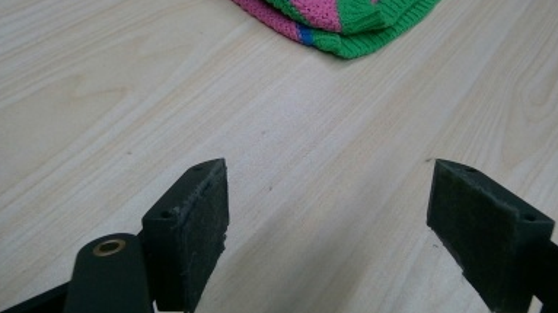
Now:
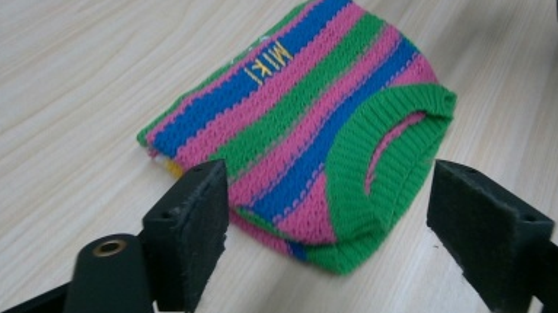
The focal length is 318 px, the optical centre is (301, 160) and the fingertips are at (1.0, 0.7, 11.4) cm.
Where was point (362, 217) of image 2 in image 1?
[365, 13]
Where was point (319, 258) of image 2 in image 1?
[324, 41]
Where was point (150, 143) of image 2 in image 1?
out of view
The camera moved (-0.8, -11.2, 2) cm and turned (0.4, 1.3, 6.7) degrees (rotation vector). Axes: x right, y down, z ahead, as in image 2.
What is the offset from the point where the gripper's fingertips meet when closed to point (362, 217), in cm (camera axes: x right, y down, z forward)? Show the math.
Match in image 1: (365, 13)
Lens distortion: small
Corrected for the turn = (365, 13) rotated by (-0.4, -1.3, -6.7) degrees = (340, 10)
Shift in y = 10 - 217 = -207 px
Pixels from centre = 10 - 160 = -150 px
Depth = (focal length × move down - pixels from centre × move ahead) / shift = (318 × (-11.2) - (-150) × 2) / (-207) = (-3561.6 - (-300)) / (-207) = -3261.6 / (-207) = 15.8 cm
Right of the camera = (x - centre x) × depth / focal length = (362 - 301) × 15.8 / 318 = 3.0 cm
Down from the camera = (y - centre y) × depth / focal length = (217 - 160) × 15.8 / 318 = 2.8 cm
From the fingertips = (right, down, depth) - fingertips = (3.0, 2.8, 15.8) - (1.0, 0.7, 11.4) = (2.0, 2.1, 4.4) cm
Between the fingers? no
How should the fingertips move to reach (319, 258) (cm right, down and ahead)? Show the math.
Match in image 1: (324, 41)
Lens distortion: small
Corrected for the turn = (324, 41) rotated by (-0.4, -1.3, -6.7) degrees = (303, 42)
Shift in y = 42 - 258 = -216 px
Pixels from centre = 42 - 160 = -118 px
Depth = (focal length × move down - pixels from centre × move ahead) / shift = (318 × (-11.2) - (-118) × 2) / (-216) = (-3561.6 - (-236)) / (-216) = -3325.6 / (-216) = 15.4 cm
Right of the camera = (x - centre x) × depth / focal length = (319 - 301) × 15.4 / 318 = 0.9 cm
Down from the camera = (y - centre y) × depth / focal length = (258 - 160) × 15.4 / 318 = 4.7 cm
From the fingertips = (right, down, depth) - fingertips = (0.9, 4.7, 15.4) - (1.0, 0.7, 11.4) = (-0.1, 4.0, 4.0) cm
Between the fingers? no
